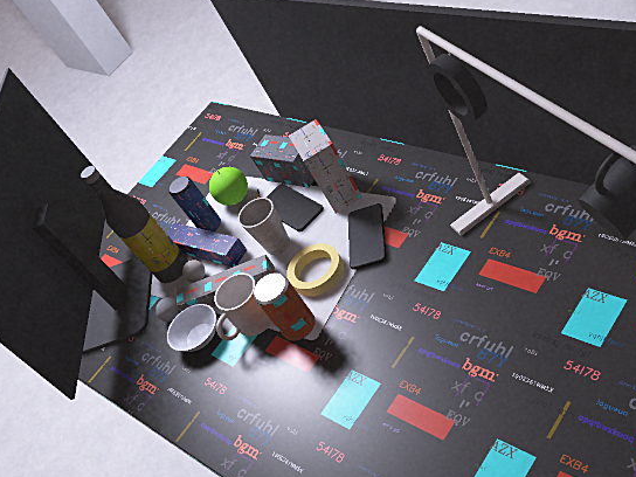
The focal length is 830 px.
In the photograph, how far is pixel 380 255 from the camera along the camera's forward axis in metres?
1.51

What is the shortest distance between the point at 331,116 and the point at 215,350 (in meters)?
0.82

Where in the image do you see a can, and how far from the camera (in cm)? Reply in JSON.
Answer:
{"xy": [284, 306], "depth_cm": 140.5}

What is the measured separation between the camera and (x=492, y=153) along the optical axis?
1.82 metres

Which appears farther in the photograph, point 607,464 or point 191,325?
point 191,325

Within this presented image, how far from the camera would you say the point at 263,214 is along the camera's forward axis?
1.64 metres

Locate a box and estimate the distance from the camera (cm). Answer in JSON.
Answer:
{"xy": [281, 161], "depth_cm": 170.2}

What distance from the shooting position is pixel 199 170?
6.368 feet

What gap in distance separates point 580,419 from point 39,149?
1139mm

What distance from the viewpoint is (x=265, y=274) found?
1.57 meters

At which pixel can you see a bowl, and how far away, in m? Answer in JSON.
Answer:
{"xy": [192, 329], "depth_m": 1.602}

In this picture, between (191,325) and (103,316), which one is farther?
(103,316)

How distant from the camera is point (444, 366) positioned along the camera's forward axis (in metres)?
1.31

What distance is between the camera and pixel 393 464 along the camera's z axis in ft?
4.07

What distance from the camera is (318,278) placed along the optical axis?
151.5 centimetres

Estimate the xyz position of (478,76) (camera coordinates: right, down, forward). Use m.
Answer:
(0.320, -0.322, 1.641)

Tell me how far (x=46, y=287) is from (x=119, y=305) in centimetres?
21.4

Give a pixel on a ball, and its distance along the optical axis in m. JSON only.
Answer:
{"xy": [193, 271], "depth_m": 1.653}

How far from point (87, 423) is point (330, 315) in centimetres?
142.2

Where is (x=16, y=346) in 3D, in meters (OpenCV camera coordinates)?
(-0.503, 0.181, 1.392)

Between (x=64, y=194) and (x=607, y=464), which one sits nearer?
(x=607, y=464)
